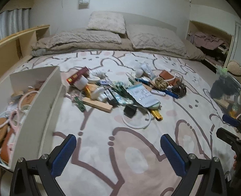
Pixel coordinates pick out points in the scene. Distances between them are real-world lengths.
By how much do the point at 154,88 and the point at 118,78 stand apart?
0.157 m

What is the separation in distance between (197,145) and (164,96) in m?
0.223

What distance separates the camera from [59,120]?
23.9cm

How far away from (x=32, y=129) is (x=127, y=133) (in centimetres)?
20.8

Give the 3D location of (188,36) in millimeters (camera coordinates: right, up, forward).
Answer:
(1074, 1001, 1105)

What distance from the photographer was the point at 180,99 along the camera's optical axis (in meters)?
0.370

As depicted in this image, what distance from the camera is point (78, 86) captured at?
30.8 centimetres

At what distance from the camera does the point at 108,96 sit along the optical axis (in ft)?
1.036

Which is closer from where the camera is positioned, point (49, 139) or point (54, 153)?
point (54, 153)

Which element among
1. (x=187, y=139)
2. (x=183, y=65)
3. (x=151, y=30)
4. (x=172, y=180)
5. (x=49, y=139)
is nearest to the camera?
(x=172, y=180)

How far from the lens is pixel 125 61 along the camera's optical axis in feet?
1.919

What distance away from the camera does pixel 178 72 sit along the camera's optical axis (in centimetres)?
57.7

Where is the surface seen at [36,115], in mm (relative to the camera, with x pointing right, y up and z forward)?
(-157, -30, 137)

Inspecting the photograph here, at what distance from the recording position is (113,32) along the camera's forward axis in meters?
0.842

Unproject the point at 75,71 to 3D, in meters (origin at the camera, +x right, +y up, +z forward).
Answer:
(-0.226, 0.139, 0.464)

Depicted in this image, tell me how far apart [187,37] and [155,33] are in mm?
816

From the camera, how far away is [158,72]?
0.535m

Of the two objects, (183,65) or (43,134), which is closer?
(43,134)

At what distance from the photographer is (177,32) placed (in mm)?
1106

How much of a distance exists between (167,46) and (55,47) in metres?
1.035

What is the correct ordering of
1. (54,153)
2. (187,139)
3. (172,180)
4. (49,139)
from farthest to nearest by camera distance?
(187,139)
(49,139)
(172,180)
(54,153)

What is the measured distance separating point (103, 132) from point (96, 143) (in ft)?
0.113

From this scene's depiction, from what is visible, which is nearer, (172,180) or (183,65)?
(172,180)
